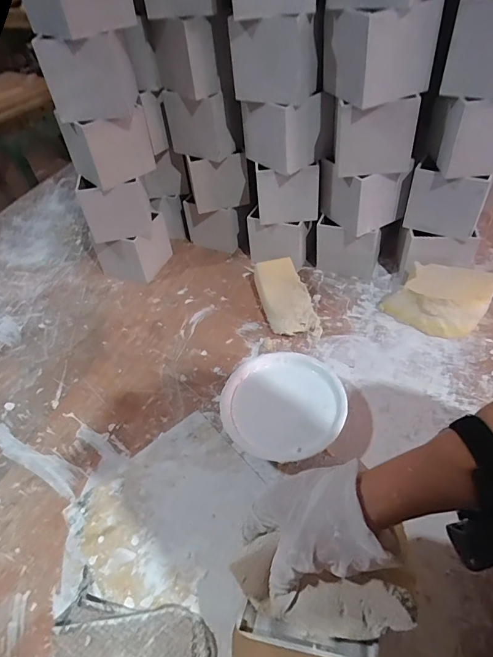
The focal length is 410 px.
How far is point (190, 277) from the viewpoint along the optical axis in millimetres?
865

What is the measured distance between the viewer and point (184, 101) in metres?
0.717

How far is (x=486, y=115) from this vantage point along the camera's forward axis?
54.1 centimetres

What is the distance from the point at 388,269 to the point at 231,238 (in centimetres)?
34.6

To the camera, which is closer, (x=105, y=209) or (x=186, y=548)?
(x=186, y=548)

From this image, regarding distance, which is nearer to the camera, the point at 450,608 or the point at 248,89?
the point at 450,608

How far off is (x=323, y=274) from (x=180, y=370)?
35.0cm

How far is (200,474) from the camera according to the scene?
56.9 cm

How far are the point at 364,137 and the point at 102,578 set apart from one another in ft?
2.275

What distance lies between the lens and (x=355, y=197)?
0.694m

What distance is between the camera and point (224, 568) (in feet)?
1.588

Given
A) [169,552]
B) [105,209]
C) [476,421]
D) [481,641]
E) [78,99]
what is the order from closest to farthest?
[476,421]
[481,641]
[169,552]
[78,99]
[105,209]

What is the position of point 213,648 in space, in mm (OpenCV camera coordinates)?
(-35, 340, 432)

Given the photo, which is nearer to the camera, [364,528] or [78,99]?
[364,528]

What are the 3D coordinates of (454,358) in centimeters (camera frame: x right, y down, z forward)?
(33.5, 4.9, 65.5)

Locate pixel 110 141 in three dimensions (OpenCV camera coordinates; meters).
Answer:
(-0.228, -0.314, 0.683)

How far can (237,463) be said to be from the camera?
0.575 m

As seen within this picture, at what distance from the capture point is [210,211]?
842 mm

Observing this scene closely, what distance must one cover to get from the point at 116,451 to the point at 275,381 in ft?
0.856

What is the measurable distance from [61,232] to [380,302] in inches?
31.23

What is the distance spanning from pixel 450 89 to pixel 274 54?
0.252 metres

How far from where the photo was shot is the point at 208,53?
2.177 feet

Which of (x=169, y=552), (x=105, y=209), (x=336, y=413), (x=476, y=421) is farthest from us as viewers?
(x=105, y=209)
